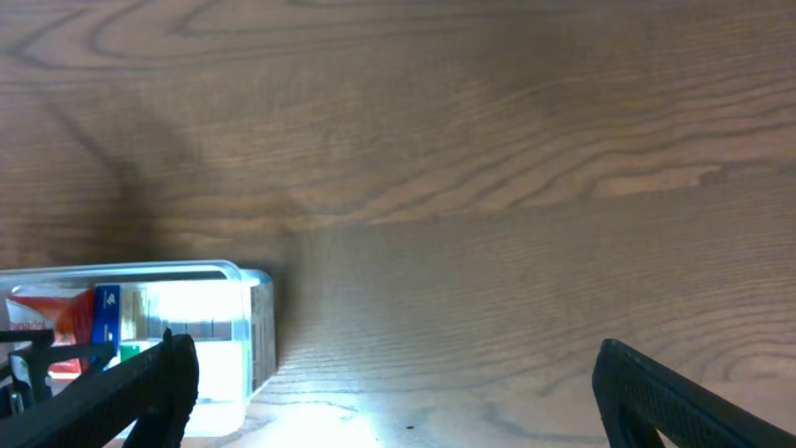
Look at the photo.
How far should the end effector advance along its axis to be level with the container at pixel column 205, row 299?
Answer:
Roughly 24.1 centimeters
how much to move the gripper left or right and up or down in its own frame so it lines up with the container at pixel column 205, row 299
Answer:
17.9 centimeters to the left, 15.2 centimeters down
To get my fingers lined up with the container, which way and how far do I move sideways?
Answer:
17.9 centimeters to the left
